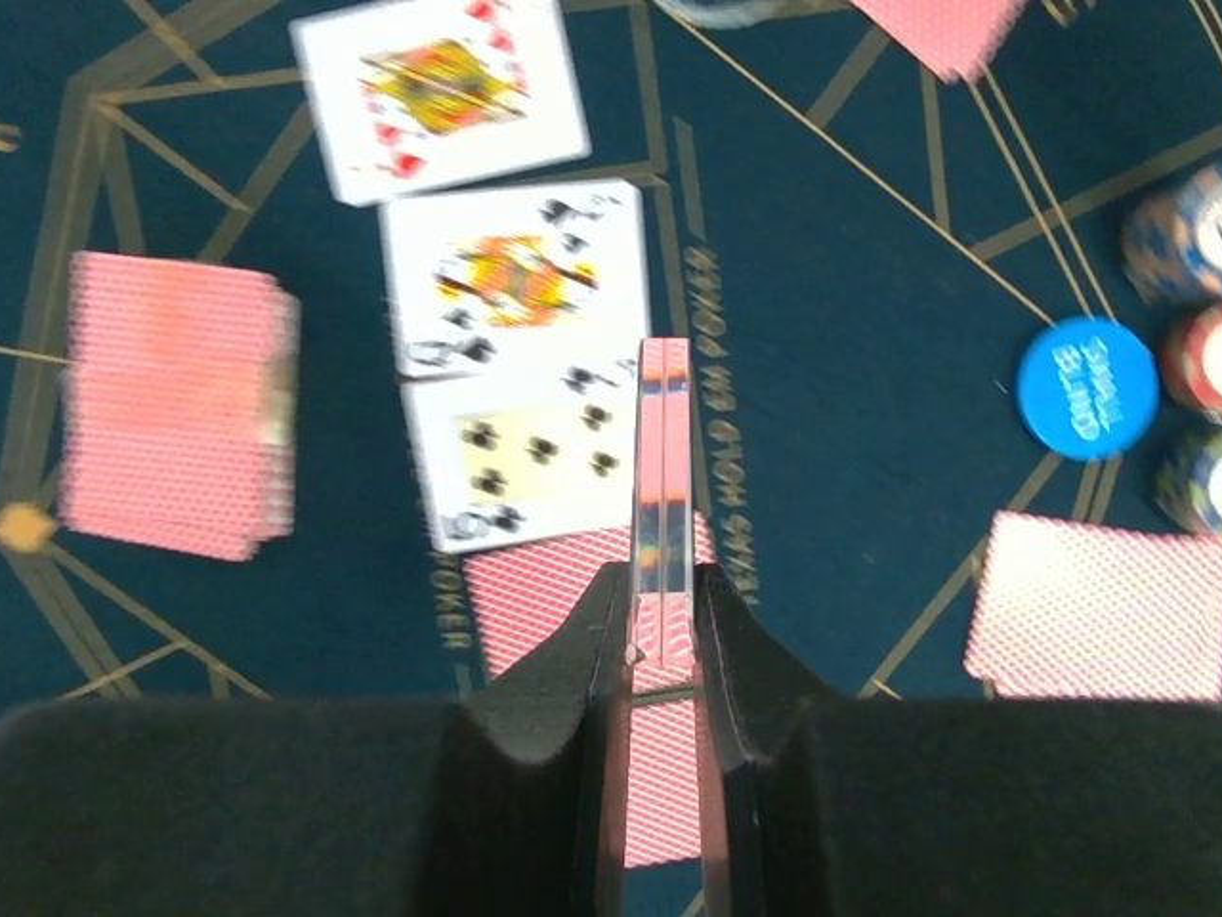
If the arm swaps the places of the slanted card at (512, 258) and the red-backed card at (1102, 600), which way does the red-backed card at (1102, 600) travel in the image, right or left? Left.
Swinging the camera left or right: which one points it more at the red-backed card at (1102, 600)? Right.
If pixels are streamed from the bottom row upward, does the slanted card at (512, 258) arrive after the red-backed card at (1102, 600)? Yes.
